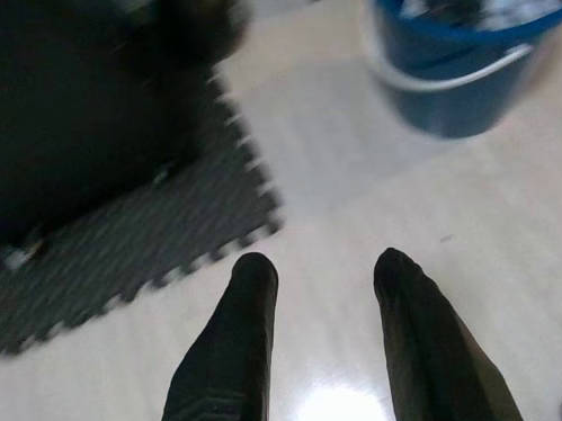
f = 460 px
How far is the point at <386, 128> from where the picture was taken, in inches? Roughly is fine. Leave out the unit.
32

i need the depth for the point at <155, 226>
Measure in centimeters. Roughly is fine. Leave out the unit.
84

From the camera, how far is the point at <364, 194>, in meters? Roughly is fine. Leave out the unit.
0.78

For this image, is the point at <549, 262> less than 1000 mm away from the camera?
yes

